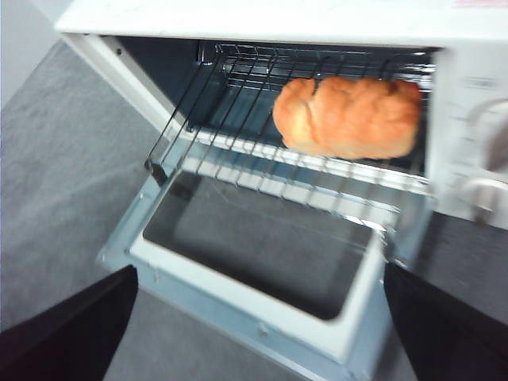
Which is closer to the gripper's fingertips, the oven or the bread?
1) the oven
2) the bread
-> 2
